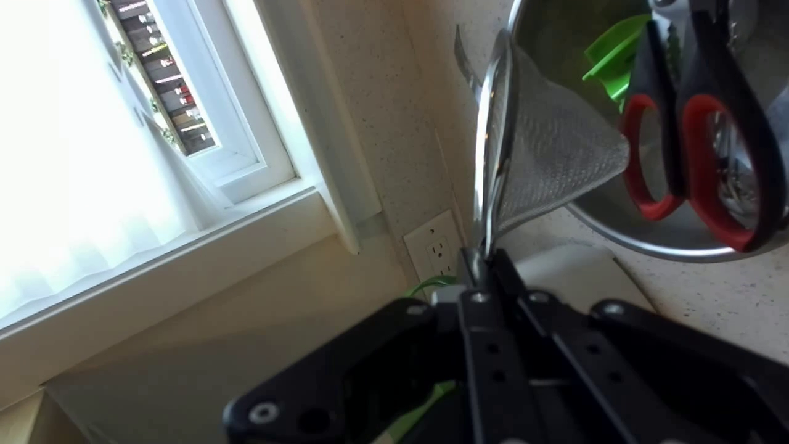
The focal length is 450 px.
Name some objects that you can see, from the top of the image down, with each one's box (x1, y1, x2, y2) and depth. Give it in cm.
- metal bowl: [509, 0, 789, 262]; 29.3 cm
- white curtain: [0, 0, 229, 325]; 46.4 cm
- white window: [99, 0, 295, 203]; 53.8 cm
- red and black scissors: [621, 12, 787, 252]; 19.2 cm
- green plastic utensil: [583, 14, 652, 111]; 26.3 cm
- white electrical outlet: [404, 210, 461, 281]; 61.5 cm

